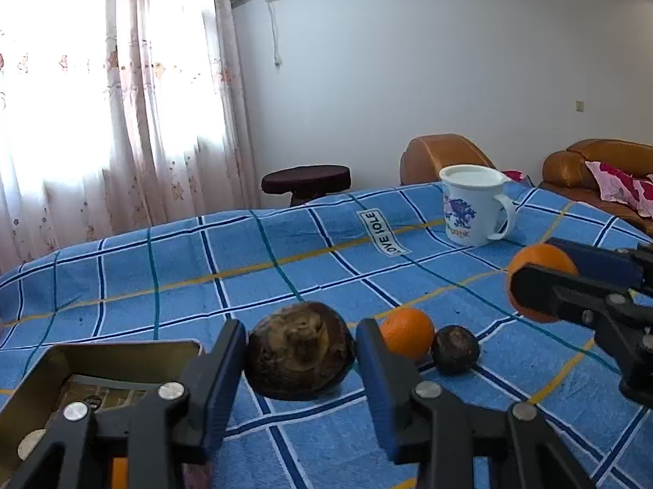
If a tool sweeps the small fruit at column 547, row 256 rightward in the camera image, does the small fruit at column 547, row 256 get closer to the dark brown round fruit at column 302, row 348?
No.
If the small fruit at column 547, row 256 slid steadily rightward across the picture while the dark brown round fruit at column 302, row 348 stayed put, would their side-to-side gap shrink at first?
No.
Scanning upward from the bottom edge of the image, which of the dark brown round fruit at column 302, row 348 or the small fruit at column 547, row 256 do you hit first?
The dark brown round fruit.
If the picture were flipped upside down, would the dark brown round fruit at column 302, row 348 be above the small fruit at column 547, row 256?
Yes.
